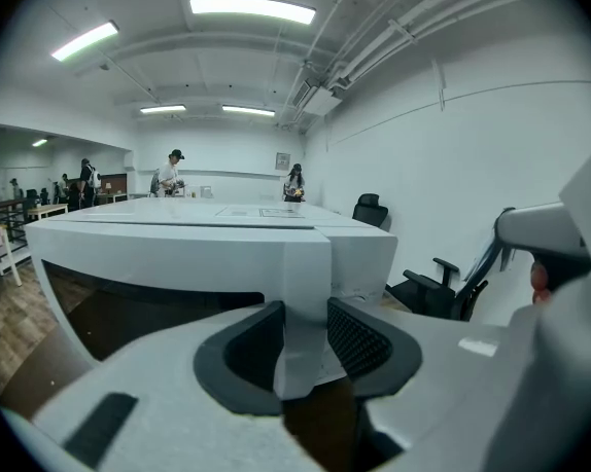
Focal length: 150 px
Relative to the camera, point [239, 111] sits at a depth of 140 in.
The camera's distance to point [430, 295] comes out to 31 in.
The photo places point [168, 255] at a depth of 3 in.
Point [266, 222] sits 5 in from the camera.
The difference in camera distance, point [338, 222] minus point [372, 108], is -65 in.
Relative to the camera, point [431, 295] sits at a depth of 30 in.
